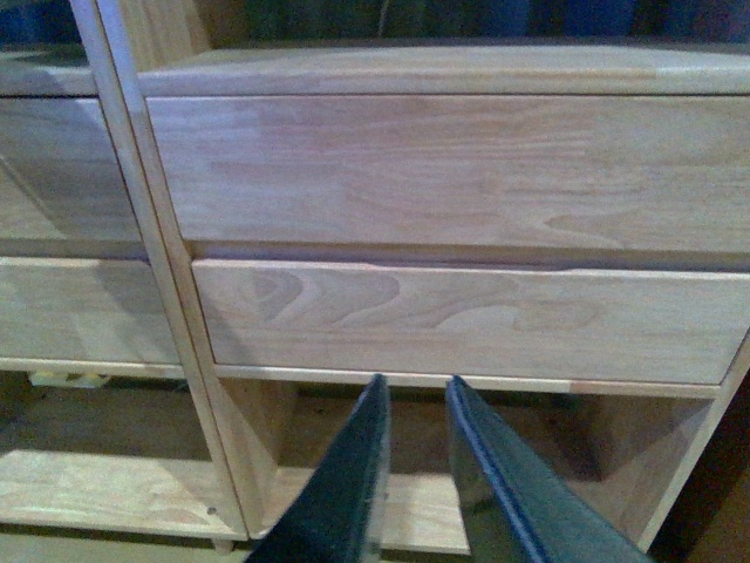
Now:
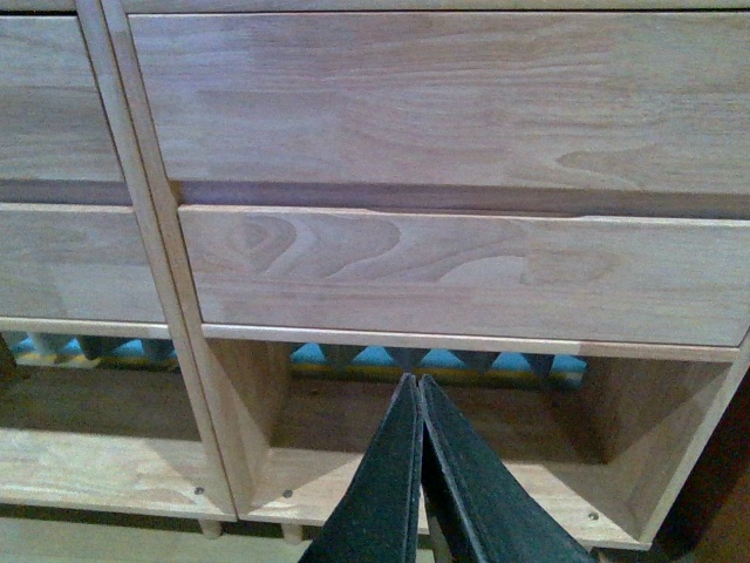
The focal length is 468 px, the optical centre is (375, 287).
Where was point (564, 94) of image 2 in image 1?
[550, 166]
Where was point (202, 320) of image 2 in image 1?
[214, 362]
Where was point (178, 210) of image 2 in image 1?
[192, 265]
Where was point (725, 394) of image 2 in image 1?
[709, 426]
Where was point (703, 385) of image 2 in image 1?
[688, 417]
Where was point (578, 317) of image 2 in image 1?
[568, 359]
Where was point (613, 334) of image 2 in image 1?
[601, 374]
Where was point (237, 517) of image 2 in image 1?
[248, 536]
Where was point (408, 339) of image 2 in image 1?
[409, 378]
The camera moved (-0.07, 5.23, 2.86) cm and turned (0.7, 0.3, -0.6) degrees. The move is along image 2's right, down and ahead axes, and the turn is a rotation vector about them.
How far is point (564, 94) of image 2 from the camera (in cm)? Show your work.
In image 1: (550, 166)
Lens distortion: small
Without the rotation = (550, 166) rotated by (-0.7, -0.3, 0.6) degrees = (548, 174)
Shift in y = 174 − 94 = 80 px
Pixels from centre = 174 − 287 = -113 px
Depth = (focal length × move down − pixels from centre × move ahead) / shift = (468 × 5.23 − (-113) × 2.86) / 80 = (2447.64 − (-323.18)) / 80 = 2770.82 / 80 = 34.6 cm
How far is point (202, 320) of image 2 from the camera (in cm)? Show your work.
In image 1: (214, 362)
Lens distortion: small
Without the rotation = (214, 362) rotated by (-0.7, -0.3, 0.6) degrees = (210, 366)
Shift in y = 366 − 320 = 46 px
Pixels from centre = 366 − 287 = 79 px
Depth = (focal length × move down − pixels from centre × move ahead) / shift = (468 × 5.23 − 79 × 2.86) / 46 = (2447.64 − 225.94) / 46 = 2221.7 / 46 = 48.3 cm
